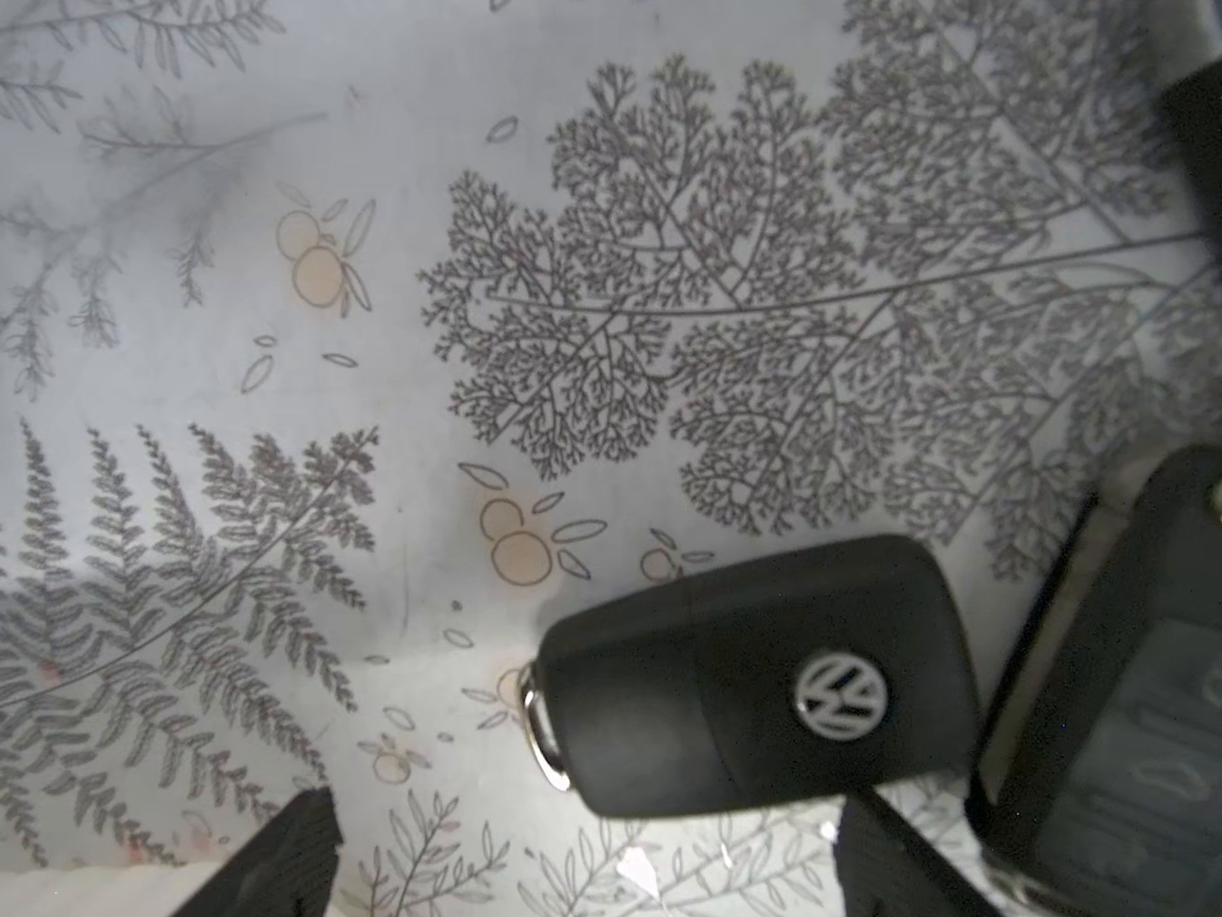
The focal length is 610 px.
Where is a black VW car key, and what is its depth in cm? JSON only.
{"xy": [778, 678], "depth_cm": 9.0}
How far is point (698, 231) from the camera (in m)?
0.096
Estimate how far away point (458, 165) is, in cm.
10.2
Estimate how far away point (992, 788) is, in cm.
9.2
